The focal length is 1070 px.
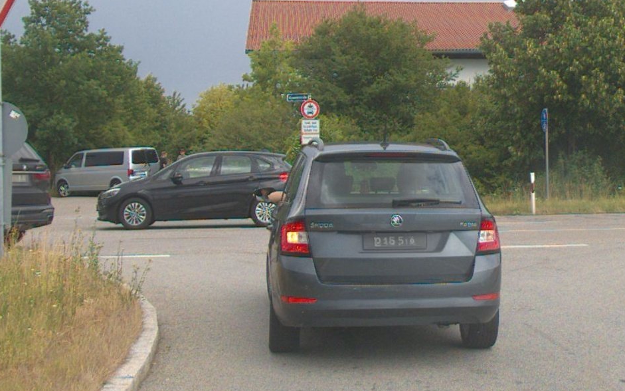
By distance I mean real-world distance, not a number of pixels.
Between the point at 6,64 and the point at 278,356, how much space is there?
47.5 meters

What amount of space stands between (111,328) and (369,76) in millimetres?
34274

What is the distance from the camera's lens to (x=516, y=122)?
1384 inches

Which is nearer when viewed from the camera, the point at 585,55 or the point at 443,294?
the point at 443,294

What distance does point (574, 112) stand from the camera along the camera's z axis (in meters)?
34.5

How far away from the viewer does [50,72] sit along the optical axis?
48.9m

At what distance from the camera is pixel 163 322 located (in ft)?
30.2

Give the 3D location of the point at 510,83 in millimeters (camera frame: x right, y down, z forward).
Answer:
(6419, -3464, 34413)

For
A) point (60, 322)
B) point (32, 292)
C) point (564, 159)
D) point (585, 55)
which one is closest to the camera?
point (60, 322)

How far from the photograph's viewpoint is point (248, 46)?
51.4m

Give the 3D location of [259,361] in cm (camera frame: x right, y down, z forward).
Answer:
(-36, 108, 755)

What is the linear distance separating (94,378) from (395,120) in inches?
1392

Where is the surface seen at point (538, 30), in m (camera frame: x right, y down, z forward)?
(7.90, -5.49, 36.88)

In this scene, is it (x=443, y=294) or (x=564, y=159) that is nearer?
(x=443, y=294)

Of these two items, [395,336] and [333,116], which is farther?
[333,116]

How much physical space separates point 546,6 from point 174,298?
27643 mm

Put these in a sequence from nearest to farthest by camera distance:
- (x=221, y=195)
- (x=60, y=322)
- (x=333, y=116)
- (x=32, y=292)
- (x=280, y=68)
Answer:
(x=60, y=322), (x=32, y=292), (x=221, y=195), (x=333, y=116), (x=280, y=68)

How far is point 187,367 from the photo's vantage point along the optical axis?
7.39 metres

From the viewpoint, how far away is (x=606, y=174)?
3881cm

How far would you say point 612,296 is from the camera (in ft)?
33.5

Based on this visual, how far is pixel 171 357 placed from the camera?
25.3 feet

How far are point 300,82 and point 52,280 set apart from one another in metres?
32.0

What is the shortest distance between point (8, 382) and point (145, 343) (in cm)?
151
